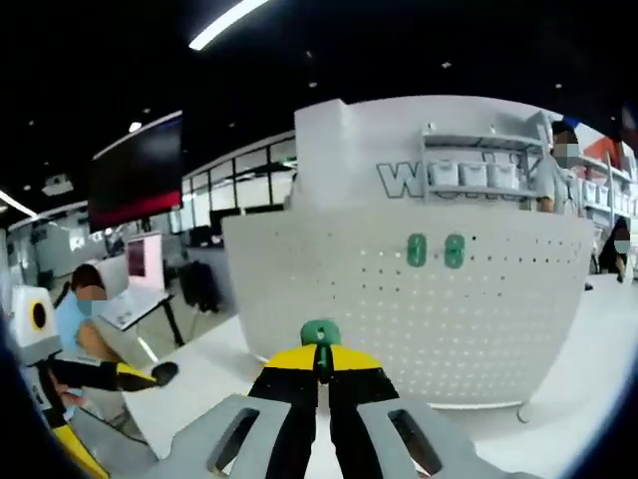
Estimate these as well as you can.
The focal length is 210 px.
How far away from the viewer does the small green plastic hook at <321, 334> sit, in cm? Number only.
12.1

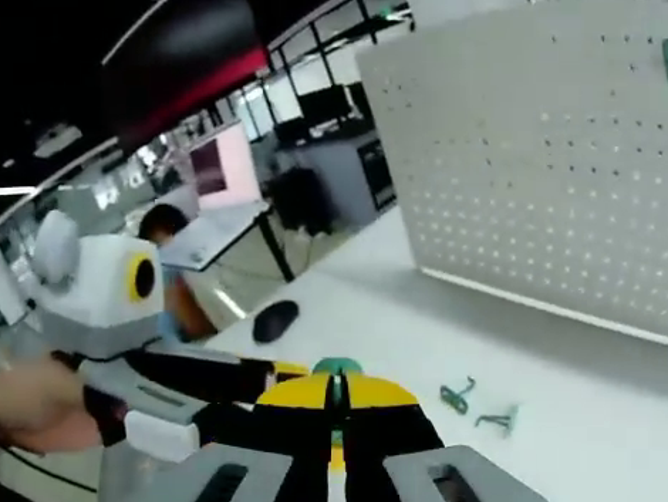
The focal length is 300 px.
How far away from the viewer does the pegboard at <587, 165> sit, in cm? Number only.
21.0

